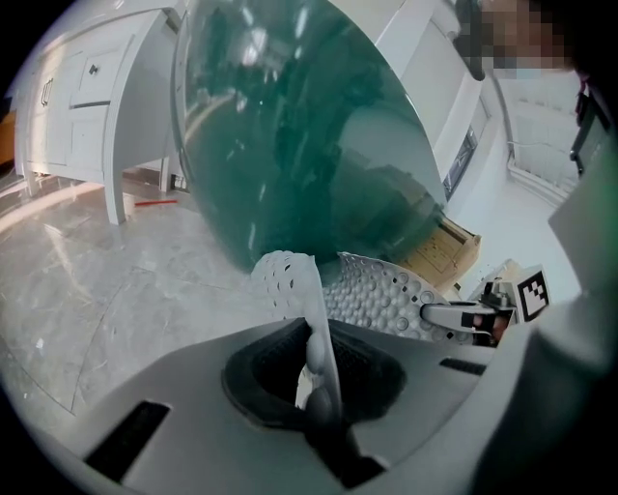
Pixel (180, 238) appears at a camera distance of 0.43 m.
Of pixel (251, 299) and pixel (208, 244), the more distant from the viewpoint is pixel (208, 244).
The camera's distance to pixel (207, 293) comes out to 0.33 m.
The Euclidean distance from pixel (208, 244) to pixel (185, 235) measures 0.10 m.
Pixel (176, 236) and pixel (207, 293) sit about 0.28 m from each other.
Seen from the camera, of pixel (185, 235) and pixel (251, 318) the further one is pixel (185, 235).
